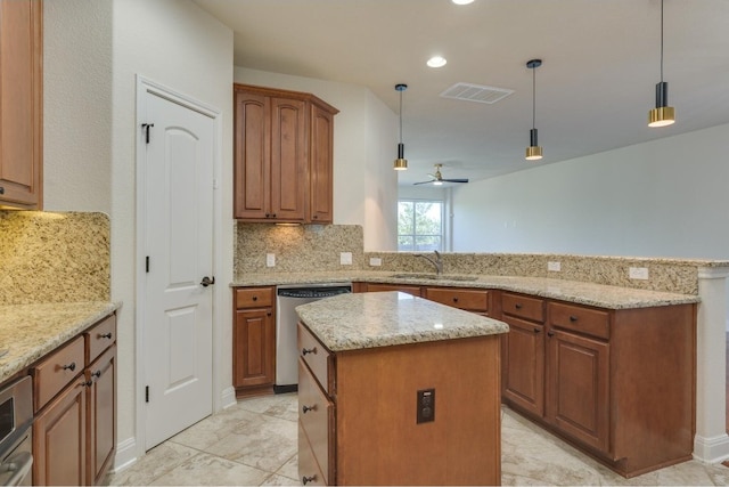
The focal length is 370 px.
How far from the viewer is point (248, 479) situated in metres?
1.95

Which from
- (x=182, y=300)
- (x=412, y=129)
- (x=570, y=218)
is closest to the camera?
(x=182, y=300)

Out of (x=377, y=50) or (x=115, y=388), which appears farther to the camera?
(x=377, y=50)

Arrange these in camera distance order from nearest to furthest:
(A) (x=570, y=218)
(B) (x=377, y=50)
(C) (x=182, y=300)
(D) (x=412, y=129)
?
(C) (x=182, y=300)
(B) (x=377, y=50)
(D) (x=412, y=129)
(A) (x=570, y=218)

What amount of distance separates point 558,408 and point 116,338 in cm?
264

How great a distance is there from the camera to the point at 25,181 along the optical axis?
171 cm

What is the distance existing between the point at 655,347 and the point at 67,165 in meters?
3.35

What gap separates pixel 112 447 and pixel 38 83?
6.18 ft

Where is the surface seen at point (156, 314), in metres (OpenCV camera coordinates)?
(-1.27, 0.43, 2.24)

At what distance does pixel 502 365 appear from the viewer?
8.98 ft

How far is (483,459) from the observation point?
1.31 metres

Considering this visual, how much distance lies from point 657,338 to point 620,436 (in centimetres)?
58

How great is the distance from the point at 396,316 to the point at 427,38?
246 cm

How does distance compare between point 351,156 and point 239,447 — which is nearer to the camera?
point 239,447

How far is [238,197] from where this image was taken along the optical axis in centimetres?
306

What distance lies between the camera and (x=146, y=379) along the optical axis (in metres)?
2.18

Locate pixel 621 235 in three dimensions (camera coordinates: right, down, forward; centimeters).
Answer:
(434, -13, 623)

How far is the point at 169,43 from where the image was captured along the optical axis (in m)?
2.34

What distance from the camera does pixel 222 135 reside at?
9.05ft

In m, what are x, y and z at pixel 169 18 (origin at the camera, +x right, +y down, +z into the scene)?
(-1.25, -1.43, 2.35)

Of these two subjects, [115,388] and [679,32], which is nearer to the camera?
[115,388]

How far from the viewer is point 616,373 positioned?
1.97m

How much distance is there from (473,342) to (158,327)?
191 cm
